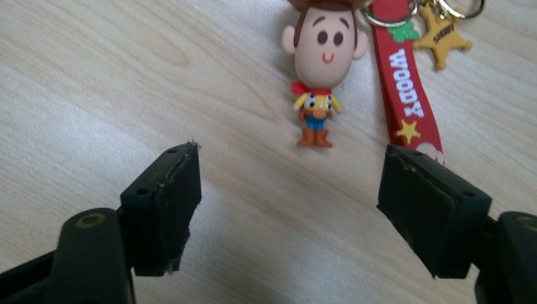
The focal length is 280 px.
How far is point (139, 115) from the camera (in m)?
0.129
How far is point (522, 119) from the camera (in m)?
0.136
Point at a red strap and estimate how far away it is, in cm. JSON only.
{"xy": [413, 129], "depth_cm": 12.2}
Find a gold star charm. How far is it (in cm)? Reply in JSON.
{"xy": [442, 39], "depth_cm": 12.9}
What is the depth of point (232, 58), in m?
0.129
